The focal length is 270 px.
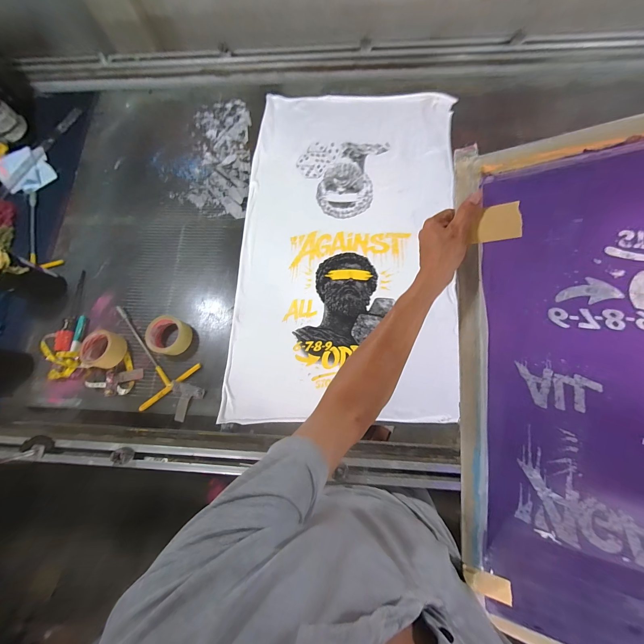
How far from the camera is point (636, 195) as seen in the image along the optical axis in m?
0.31

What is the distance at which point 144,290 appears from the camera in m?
0.75

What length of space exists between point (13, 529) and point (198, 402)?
3.391 ft

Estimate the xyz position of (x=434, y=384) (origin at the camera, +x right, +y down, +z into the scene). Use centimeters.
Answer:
(26.7, 14.9, 65.1)

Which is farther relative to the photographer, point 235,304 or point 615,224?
point 235,304

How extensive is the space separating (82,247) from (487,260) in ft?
3.24

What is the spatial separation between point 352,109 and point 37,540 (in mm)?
1905

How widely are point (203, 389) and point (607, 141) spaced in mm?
804

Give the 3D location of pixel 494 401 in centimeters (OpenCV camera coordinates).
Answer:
(26.0, 12.0, 41.5)

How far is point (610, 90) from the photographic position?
0.76 metres

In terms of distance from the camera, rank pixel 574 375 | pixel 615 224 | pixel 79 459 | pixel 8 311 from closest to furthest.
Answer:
pixel 615 224
pixel 574 375
pixel 79 459
pixel 8 311

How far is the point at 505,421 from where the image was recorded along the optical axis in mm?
411

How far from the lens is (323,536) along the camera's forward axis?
26.3cm

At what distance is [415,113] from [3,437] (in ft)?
4.53

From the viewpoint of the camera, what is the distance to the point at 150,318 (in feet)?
2.38

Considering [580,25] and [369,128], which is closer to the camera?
[369,128]

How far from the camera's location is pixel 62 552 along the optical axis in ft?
3.61

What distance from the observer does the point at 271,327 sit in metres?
0.72

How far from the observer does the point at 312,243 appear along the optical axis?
77.1 cm

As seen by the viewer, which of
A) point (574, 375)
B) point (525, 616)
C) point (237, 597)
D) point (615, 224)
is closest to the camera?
point (237, 597)

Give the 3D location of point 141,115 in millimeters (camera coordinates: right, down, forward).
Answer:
(-596, -681, 905)

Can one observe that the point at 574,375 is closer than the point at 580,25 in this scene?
Yes

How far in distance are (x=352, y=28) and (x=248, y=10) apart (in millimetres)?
450
